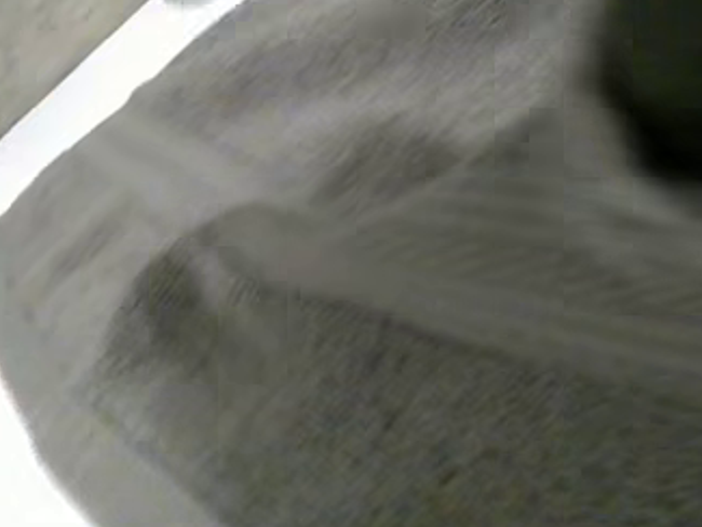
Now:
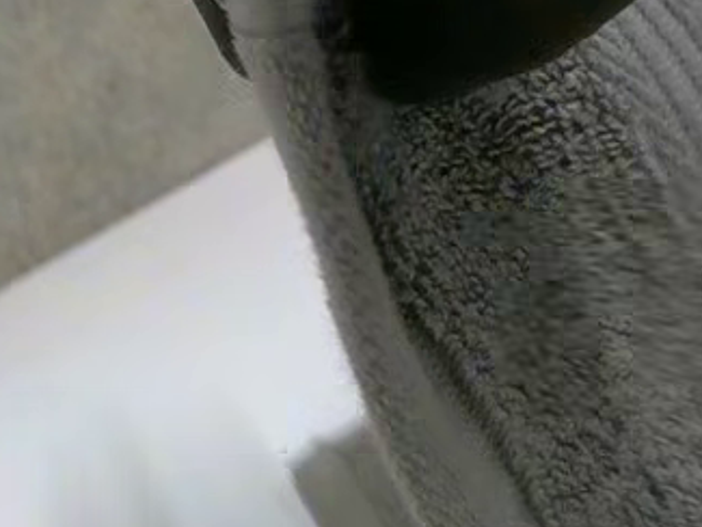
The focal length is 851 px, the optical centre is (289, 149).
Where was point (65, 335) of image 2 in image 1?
out of view
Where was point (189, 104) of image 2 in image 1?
[27, 5]
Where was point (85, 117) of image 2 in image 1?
out of view
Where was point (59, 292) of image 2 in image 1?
out of view
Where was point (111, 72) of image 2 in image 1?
out of view
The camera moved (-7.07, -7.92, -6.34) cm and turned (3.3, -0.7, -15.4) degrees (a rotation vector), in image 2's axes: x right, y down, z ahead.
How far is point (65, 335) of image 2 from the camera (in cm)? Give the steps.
Same point in image 1: out of view, so can't triangulate
Depth ≈ 54.2 cm
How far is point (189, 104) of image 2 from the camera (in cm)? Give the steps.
Same point in image 1: (27, 5)
Lens distortion: small
Corrected for the turn = (27, 5) rotated by (-3.3, 0.7, 15.4) degrees = (81, -7)
Parallax in y = -7 - 104 = -111 px
Pixels from centre = -7 - 149 = -156 px
Depth = (focal length × move down - pixels from centre × move ahead) / parallax = (851 × (-7.92) - (-156) × (-6.34)) / (-111) = (-6739.92 - 989.04) / (-111) = -7728.96 / (-111) = 69.6 cm
